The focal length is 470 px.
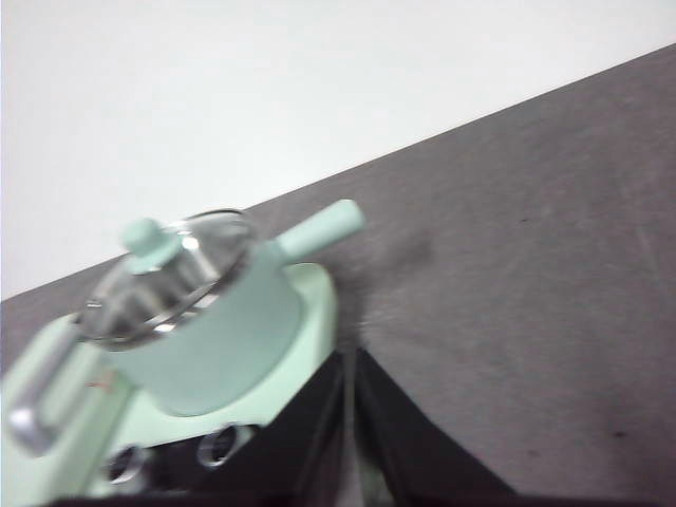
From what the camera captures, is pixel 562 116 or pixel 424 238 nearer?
pixel 424 238

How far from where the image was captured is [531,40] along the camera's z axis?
25.54 inches

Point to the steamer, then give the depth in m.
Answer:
(210, 337), 0.339 m

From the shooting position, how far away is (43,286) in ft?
3.024

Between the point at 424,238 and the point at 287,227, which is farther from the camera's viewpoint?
the point at 287,227

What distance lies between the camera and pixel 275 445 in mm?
78

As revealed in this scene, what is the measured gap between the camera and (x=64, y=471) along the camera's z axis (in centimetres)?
34.9

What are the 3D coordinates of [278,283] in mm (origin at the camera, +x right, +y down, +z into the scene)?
(-55, 26, 387)

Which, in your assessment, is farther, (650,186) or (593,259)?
(650,186)

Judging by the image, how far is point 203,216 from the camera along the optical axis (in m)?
0.432

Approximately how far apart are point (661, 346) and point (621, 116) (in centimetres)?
34.3

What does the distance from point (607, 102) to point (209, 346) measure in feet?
1.816

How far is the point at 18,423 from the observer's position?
1.147 ft

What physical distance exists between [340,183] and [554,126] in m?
0.307

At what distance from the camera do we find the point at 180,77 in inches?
27.94

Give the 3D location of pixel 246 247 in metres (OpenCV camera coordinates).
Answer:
(-0.075, -0.003, 0.358)

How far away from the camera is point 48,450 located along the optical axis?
356 millimetres

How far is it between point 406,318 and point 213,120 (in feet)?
1.571
